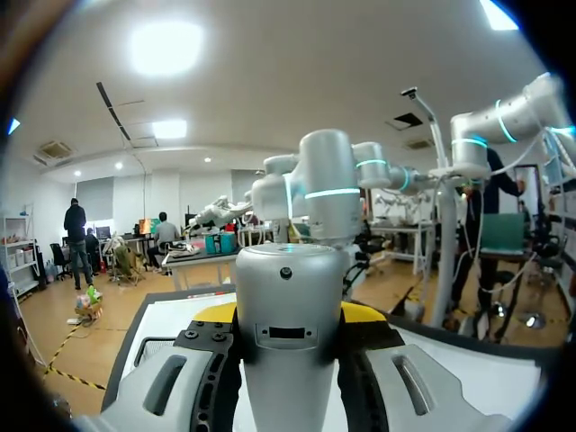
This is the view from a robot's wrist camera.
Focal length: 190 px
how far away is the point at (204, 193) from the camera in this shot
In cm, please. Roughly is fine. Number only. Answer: 449
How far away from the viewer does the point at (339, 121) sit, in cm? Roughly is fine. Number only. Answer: 288
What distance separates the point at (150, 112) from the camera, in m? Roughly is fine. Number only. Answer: 1.83
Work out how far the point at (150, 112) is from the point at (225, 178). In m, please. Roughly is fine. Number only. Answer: 3.01
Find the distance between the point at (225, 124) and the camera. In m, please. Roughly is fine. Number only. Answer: 2.79
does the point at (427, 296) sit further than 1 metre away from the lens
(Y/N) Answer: Y
